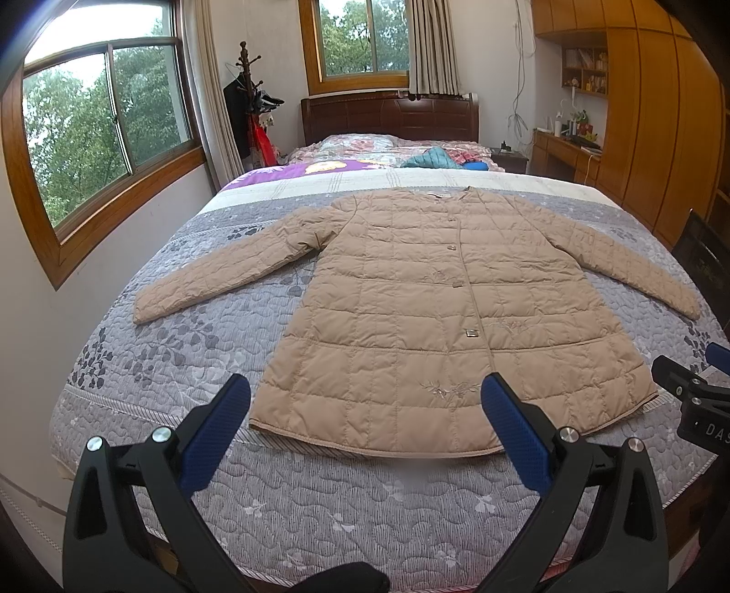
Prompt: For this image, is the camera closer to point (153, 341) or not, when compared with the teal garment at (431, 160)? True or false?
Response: true

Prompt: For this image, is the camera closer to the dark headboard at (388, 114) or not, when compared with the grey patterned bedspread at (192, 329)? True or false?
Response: false

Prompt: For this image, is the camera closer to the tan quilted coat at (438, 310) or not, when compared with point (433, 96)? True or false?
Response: true

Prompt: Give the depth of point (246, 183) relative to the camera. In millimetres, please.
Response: It's roughly 1101 mm from the lens.

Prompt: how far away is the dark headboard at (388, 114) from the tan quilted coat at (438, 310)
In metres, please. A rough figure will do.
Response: The distance is about 2.71 m.

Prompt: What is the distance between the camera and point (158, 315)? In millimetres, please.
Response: Approximately 378 mm.

